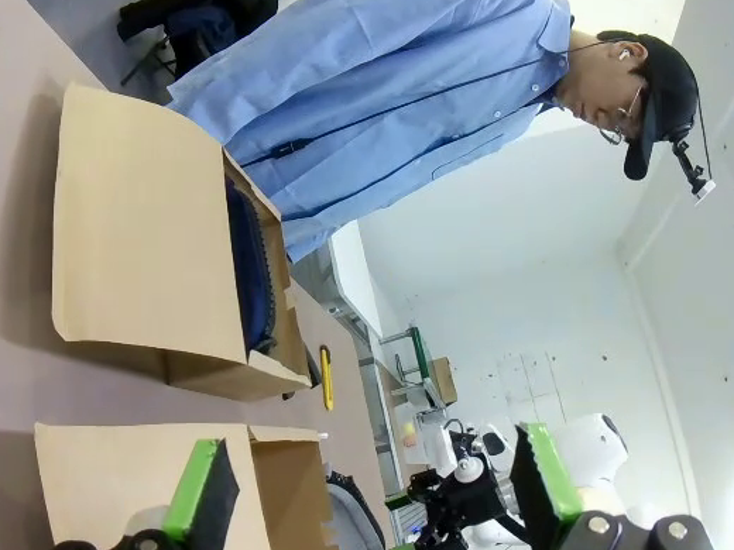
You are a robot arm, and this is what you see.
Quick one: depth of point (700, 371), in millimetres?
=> Approximately 3243 mm.
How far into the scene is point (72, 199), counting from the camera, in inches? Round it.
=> I'd estimate 13 in.
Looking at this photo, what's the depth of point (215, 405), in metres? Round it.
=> The depth is 0.52 m.
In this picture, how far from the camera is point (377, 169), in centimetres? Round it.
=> Its depth is about 76 cm.
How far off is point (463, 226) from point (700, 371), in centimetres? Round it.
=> Roughly 217 cm in a straight line.
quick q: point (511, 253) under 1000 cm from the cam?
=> Yes
